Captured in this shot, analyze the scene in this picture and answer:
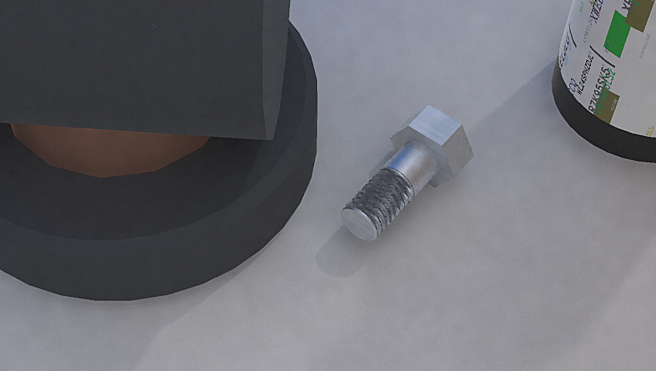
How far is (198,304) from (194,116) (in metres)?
0.083

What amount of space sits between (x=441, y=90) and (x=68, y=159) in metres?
0.152

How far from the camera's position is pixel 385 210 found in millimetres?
369

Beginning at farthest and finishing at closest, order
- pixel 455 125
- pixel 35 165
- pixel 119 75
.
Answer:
pixel 455 125, pixel 35 165, pixel 119 75

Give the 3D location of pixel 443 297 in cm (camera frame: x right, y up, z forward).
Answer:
(4.0, -3.9, 36.8)

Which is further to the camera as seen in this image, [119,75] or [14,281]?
[14,281]

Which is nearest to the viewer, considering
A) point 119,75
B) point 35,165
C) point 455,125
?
point 119,75

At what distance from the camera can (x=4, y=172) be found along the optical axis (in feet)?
1.156

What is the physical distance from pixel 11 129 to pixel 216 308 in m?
0.092

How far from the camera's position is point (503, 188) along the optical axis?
396 millimetres

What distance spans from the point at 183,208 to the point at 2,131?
0.071 meters

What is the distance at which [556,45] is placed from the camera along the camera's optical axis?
0.440 meters

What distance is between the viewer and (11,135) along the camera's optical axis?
36.2 centimetres

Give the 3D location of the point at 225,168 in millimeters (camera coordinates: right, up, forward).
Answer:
(-34, 6, 355)

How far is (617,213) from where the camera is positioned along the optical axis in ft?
1.282

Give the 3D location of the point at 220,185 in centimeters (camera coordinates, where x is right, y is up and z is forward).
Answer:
(-3.5, 0.0, 35.1)

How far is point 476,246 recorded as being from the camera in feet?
1.250

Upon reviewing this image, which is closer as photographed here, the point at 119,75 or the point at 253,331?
the point at 119,75

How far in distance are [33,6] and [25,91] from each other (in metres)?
0.029

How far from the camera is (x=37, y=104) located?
308mm

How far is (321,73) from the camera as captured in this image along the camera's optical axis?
1.405 ft

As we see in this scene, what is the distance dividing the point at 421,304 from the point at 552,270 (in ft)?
0.159

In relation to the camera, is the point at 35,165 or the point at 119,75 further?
the point at 35,165
